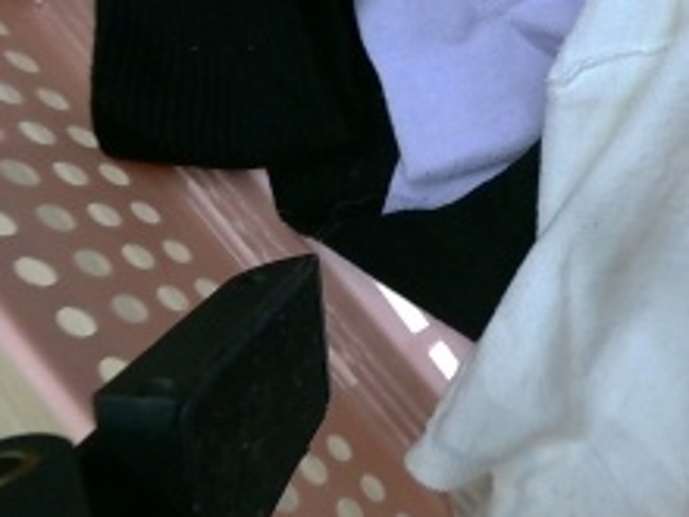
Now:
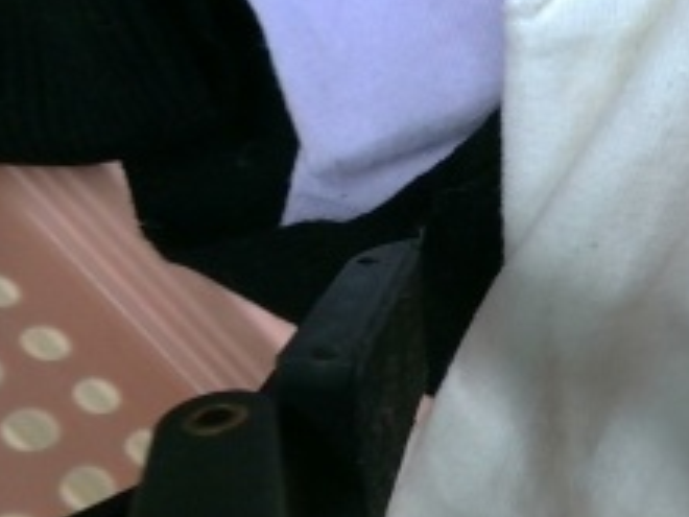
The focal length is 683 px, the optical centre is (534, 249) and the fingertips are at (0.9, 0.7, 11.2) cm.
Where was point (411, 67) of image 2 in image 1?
[481, 113]
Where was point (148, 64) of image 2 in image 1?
[308, 102]
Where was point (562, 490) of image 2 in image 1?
[566, 396]
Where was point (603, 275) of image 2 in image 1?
[601, 244]
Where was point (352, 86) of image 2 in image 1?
[440, 124]
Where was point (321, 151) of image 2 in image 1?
[416, 165]
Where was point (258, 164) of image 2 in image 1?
[365, 174]
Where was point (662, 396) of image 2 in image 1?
[637, 335]
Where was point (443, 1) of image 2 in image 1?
[504, 73]
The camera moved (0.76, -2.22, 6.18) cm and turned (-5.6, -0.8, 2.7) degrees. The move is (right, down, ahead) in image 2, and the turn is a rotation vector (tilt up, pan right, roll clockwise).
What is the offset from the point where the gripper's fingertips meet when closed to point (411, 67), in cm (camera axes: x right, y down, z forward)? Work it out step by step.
In image 1: (481, 113)
Lens distortion: small
Without the rotation = (481, 113) rotated by (5.6, 0.8, -2.7) degrees = (481, 45)
Shift in x = 481 - 411 = 70 px
Pixels from centre = 481 - 534 = -53 px
Depth = (focal length * move right - pixels from centre * move ahead) / shift = (683 * 0.76 - (-53) * 6.18) / 70 = (519.08 - (-327.54)) / 70 = 846.62 / 70 = 12.1 cm
Right of the camera = (x - centre x) * depth / focal length = (411 - 534) * 12.1 / 683 = -2.2 cm
Down from the camera = (y - centre y) * depth / focal length = (67 - 249) * 12.1 / 683 = -3.2 cm
Offset = (right, down, depth) - fingertips = (-2.2, -3.2, 12.1) - (0.9, 0.7, 11.2) = (-3.1, -3.9, 0.9) cm
Is that point where the fingertips would close? no
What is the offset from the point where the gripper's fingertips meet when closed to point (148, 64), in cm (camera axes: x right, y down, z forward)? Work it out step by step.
In image 1: (308, 102)
Lens distortion: small
Without the rotation = (308, 102) rotated by (5.6, 0.8, -2.7) degrees = (305, 42)
Shift in x = 305 - 148 = 157 px
Pixels from centre = 305 - 534 = -229 px
Depth = (focal length * move right - pixels from centre * move ahead) / shift = (683 * 0.76 - (-229) * 6.18) / 157 = (519.08 - (-1415.22)) / 157 = 1934.3 / 157 = 12.3 cm
Right of the camera = (x - centre x) * depth / focal length = (148 - 534) * 12.3 / 683 = -7.0 cm
Down from the camera = (y - centre y) * depth / focal length = (64 - 249) * 12.3 / 683 = -3.3 cm
Offset = (right, down, depth) - fingertips = (-7.0, -3.3, 12.3) - (0.9, 0.7, 11.2) = (-7.9, -4.0, 1.1) cm
Is that point where the fingertips would close? no
